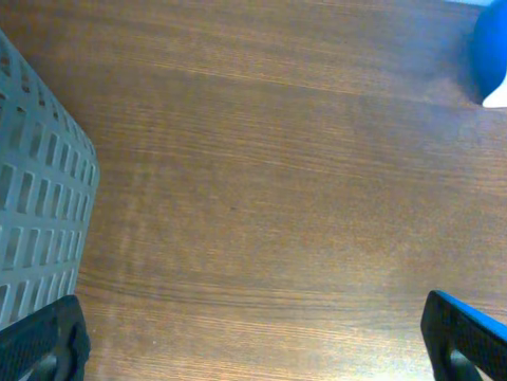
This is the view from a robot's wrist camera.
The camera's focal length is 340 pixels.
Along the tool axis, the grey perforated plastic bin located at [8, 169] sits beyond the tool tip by 12.5 centimetres.
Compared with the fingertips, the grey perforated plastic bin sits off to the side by 15.3 centimetres to the left.
